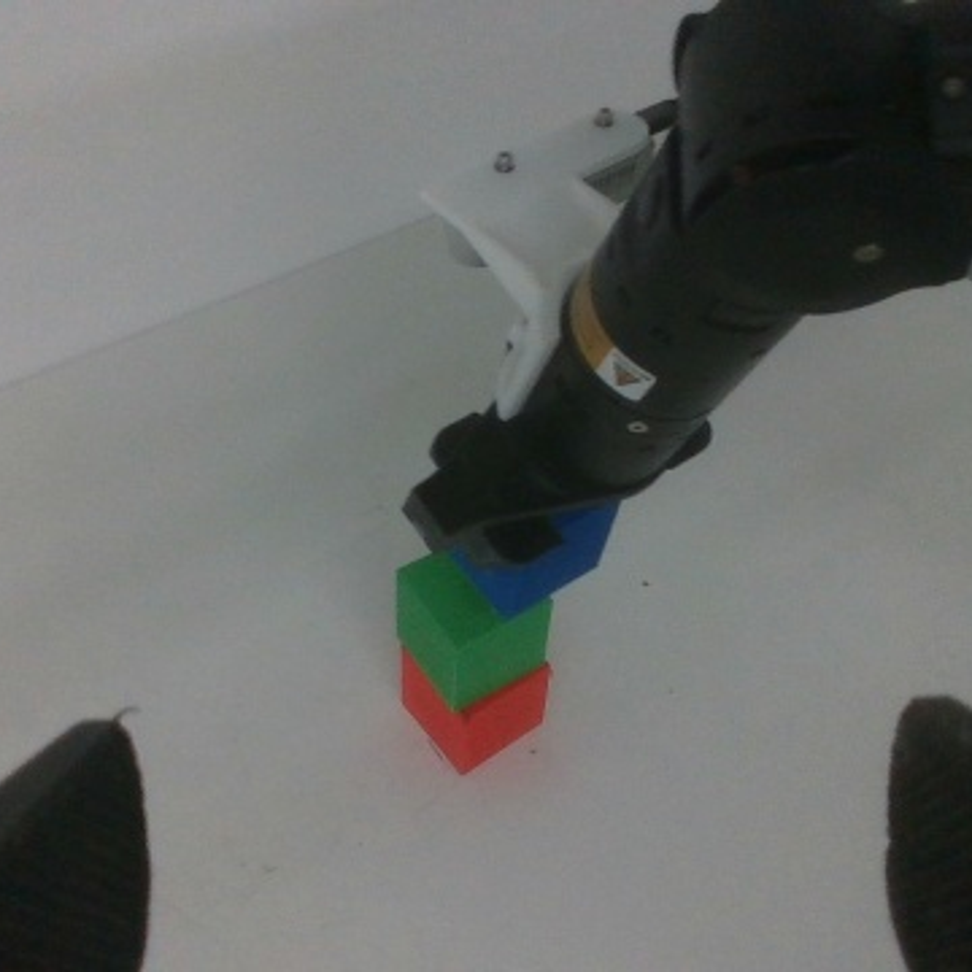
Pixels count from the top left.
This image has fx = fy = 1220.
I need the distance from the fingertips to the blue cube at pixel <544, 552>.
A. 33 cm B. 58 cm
A
